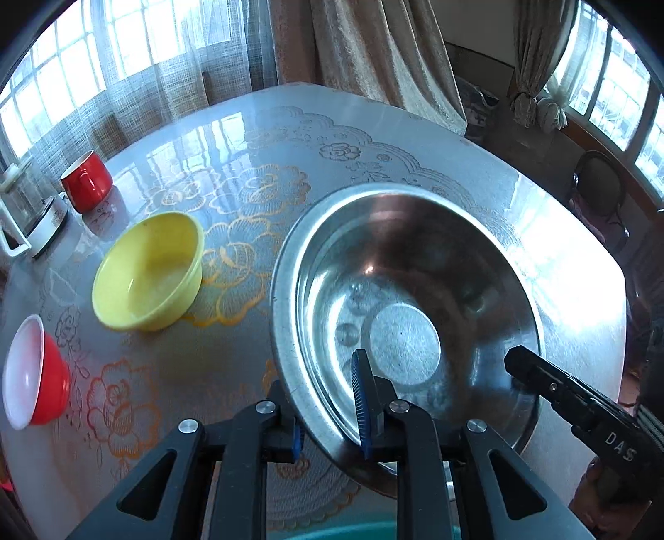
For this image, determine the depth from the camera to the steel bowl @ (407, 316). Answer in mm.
170
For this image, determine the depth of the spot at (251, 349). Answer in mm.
171
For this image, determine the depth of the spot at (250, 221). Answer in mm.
238
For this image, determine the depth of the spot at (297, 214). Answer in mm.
243
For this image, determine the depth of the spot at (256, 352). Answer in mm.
170
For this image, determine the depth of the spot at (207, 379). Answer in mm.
157
